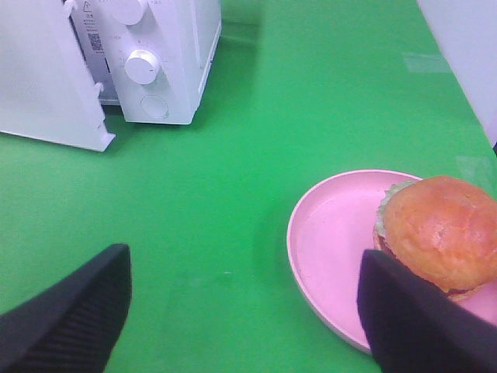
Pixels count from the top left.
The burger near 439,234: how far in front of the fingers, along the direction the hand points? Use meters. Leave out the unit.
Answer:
0.170
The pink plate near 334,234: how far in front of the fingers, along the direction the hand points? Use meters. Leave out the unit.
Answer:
0.258
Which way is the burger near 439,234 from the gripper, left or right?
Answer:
right
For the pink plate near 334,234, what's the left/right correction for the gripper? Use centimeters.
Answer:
9.6 to the right
